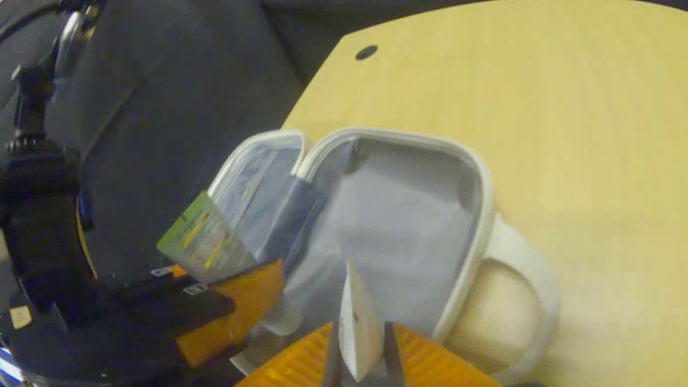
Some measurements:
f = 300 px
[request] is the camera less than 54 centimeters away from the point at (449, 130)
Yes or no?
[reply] Yes
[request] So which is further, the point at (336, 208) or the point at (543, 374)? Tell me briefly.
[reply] The point at (336, 208) is further.
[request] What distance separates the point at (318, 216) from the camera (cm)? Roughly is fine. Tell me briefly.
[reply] I'd say 29 centimeters.
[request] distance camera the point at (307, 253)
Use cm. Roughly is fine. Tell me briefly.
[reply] I'd estimate 29 centimeters.
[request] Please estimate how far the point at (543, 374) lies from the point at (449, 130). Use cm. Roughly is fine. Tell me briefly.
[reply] That's roughly 29 centimeters.
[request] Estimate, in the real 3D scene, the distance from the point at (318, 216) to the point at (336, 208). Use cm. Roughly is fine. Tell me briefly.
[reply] It comes to 2 centimeters.
